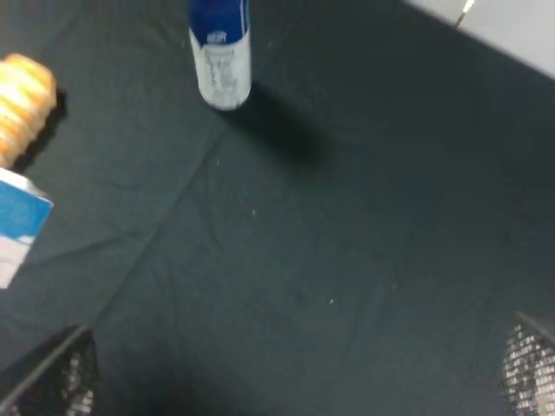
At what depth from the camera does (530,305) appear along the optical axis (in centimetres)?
48.9

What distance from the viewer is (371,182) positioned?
52.1 centimetres

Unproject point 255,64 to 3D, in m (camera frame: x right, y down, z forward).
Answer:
(-0.021, -0.155, 0.555)

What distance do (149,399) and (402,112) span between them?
37.0cm

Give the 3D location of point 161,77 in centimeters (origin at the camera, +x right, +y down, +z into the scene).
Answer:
(-11.5, -13.5, 53.3)

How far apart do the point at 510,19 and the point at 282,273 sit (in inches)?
14.05

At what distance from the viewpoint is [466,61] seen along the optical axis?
0.576 metres

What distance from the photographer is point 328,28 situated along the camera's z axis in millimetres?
577

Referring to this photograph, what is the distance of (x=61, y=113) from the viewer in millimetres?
518

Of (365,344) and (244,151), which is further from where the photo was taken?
(244,151)

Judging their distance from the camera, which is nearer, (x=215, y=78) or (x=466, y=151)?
(x=215, y=78)

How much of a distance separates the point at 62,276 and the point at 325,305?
0.238m

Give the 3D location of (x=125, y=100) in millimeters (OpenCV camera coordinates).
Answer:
(-149, -110, 523)

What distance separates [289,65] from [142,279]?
0.883 ft

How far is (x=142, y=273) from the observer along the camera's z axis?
0.476m

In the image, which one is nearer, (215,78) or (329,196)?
(215,78)

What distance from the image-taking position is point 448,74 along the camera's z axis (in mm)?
569

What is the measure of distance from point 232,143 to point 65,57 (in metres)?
0.192

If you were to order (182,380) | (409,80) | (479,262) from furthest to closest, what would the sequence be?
(409,80)
(479,262)
(182,380)

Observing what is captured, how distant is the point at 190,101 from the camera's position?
527 mm

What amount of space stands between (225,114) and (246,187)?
8.0 centimetres

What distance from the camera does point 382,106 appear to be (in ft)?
1.805

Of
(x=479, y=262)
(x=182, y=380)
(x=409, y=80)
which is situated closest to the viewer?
(x=182, y=380)
